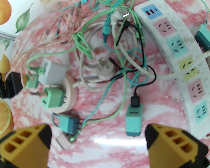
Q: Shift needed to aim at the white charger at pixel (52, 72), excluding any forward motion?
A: 9.3 centimetres left and 0.5 centimetres up should do it.
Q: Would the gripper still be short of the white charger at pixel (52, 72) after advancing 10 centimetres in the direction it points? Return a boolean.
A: True
